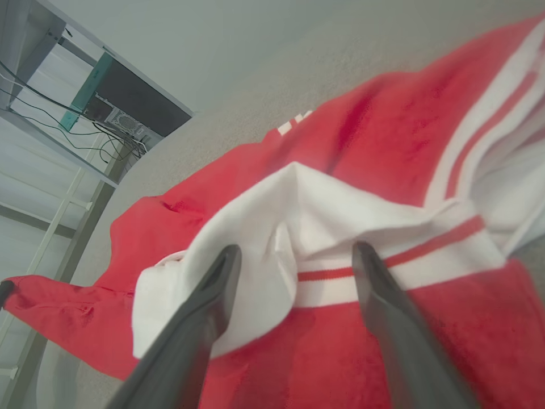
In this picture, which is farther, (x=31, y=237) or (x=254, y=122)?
(x=31, y=237)

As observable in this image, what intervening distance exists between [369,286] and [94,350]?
0.25 meters

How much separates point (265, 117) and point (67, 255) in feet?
5.72

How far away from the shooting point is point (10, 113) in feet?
3.34

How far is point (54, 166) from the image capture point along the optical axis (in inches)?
62.11

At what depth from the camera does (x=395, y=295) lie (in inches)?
2.88

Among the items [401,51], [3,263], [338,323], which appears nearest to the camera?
[338,323]

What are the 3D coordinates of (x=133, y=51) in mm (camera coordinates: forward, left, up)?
(647, 315, 347)

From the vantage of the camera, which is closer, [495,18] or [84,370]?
[495,18]

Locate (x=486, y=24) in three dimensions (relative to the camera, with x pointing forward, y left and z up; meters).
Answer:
(0.132, -0.110, 0.093)

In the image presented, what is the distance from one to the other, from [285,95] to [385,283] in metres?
0.21

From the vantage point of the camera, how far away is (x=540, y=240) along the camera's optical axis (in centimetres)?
8.0

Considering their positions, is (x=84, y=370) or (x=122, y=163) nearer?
(x=84, y=370)

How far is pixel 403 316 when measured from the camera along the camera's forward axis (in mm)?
67

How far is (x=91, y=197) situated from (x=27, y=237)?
348 mm

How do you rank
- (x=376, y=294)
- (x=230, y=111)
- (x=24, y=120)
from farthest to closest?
(x=24, y=120) → (x=230, y=111) → (x=376, y=294)

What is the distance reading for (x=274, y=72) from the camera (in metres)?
0.30

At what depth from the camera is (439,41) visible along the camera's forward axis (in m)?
0.15

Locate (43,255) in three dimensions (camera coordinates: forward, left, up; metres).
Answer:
(1.512, 1.193, -0.265)

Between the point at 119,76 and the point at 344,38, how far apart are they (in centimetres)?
111.8

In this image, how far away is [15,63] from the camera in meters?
0.81

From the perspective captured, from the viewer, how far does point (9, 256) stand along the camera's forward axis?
143.6 centimetres

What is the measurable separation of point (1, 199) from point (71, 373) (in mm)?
1614
